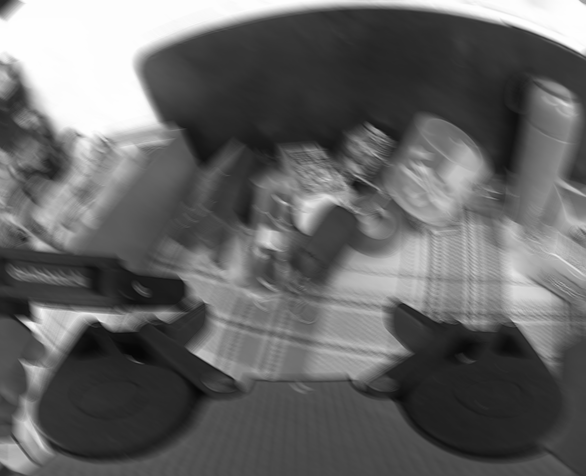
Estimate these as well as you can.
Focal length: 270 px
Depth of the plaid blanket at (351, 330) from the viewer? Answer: The plaid blanket at (351, 330) sits about 10.4 inches away.
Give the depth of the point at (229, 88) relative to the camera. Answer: Maybe 12.8 inches.
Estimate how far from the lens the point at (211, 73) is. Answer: Maybe 12.3 inches.
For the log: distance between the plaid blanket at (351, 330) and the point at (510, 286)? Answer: They're about 7.6 inches apart.
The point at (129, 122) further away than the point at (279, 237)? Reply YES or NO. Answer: YES
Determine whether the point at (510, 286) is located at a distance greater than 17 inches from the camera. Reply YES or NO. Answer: NO
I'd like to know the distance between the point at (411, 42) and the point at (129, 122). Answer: Somewhere around 20.3 inches.
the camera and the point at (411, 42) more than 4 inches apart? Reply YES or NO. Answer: YES
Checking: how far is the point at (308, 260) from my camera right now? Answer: I'd say 11.7 inches.
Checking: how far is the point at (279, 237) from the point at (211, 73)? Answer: I get 9.7 inches.
